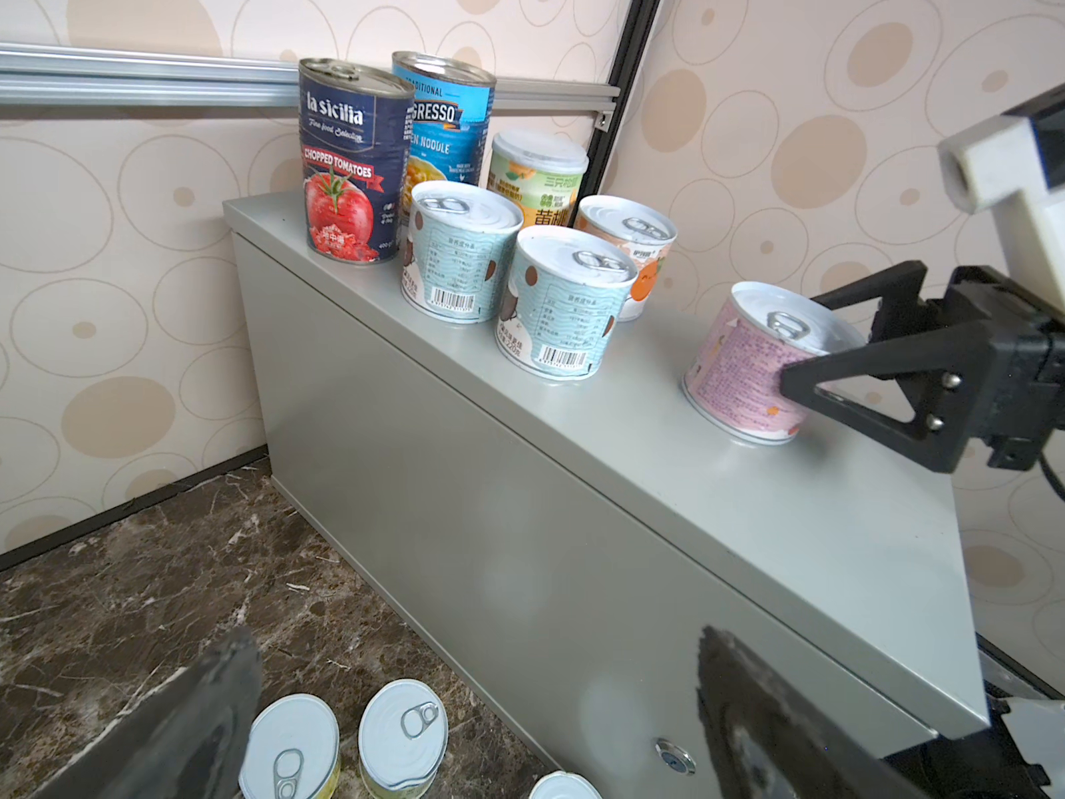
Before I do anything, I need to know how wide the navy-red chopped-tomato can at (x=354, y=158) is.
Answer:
2.7 in
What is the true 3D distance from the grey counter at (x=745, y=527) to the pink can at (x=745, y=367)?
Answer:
3.3 in
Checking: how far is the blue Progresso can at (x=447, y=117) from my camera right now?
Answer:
13.6 in
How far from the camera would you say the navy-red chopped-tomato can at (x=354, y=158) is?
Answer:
11.4 in
